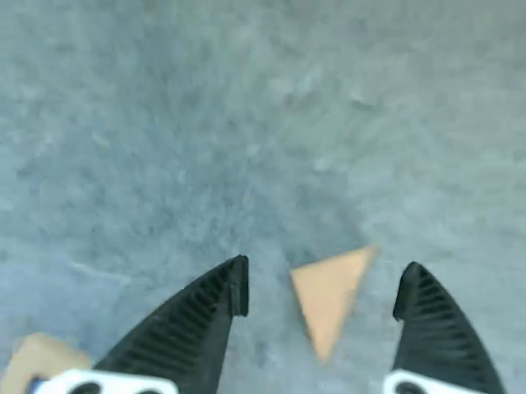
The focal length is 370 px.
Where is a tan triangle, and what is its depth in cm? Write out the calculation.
Position in the image: (325, 283)
Edge pixels: (292, 279), (351, 305)
Size in the image = √((351 - 292)² + (305 - 279)²) = 64 px
Real size ≈ 2.6 cm
Distance = focal length × real size / size in the image = 370 × 2.6 / 64 = 15.0 cm
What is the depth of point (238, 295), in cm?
10.7
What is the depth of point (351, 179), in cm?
15.7
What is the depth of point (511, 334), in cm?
14.4
